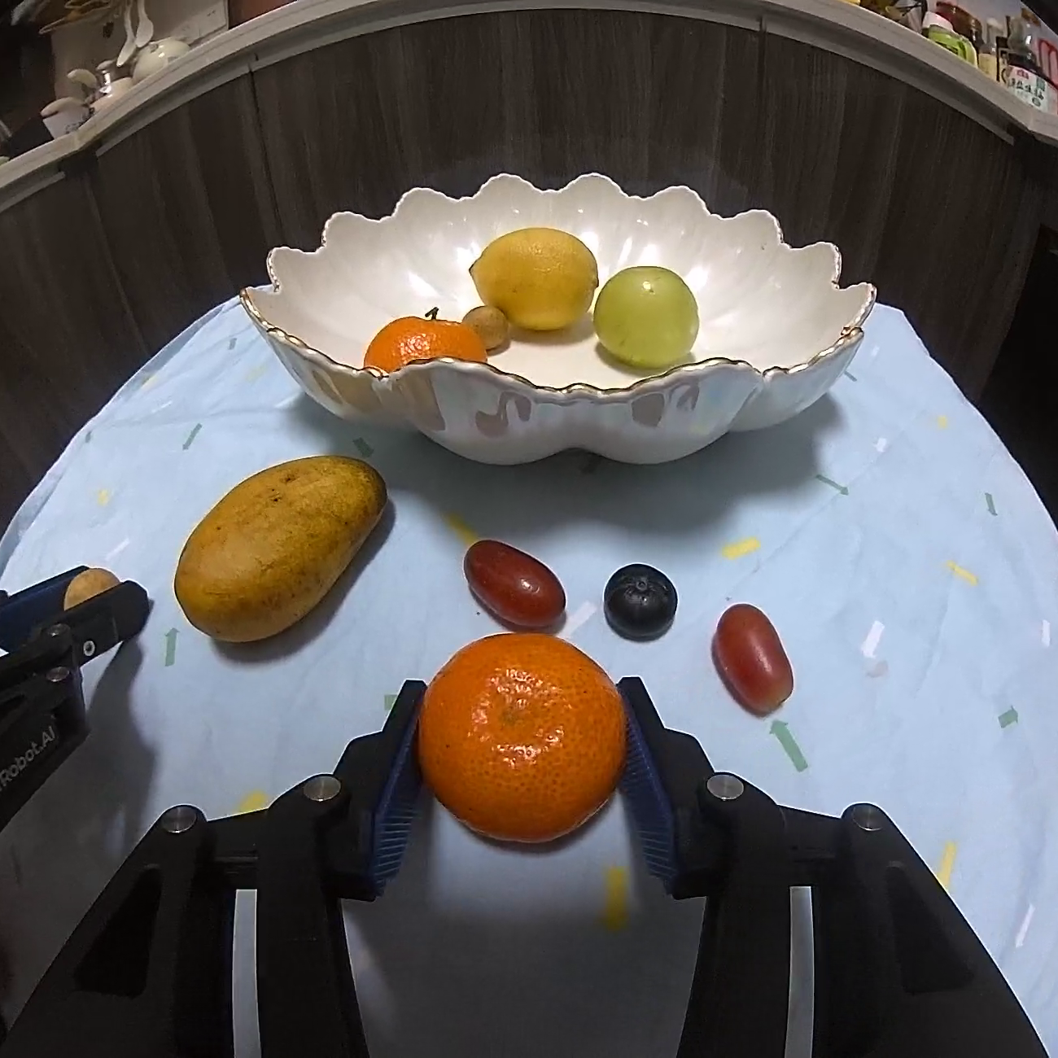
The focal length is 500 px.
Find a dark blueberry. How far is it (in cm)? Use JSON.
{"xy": [640, 601], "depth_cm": 13.5}
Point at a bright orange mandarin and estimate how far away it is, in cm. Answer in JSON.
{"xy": [522, 737], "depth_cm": 9.0}
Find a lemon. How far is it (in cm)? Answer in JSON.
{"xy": [536, 277], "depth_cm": 20.6}
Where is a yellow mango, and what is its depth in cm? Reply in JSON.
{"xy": [278, 548], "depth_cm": 12.8}
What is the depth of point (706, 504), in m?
0.168
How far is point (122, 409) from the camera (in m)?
0.234
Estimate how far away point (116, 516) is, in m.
0.179
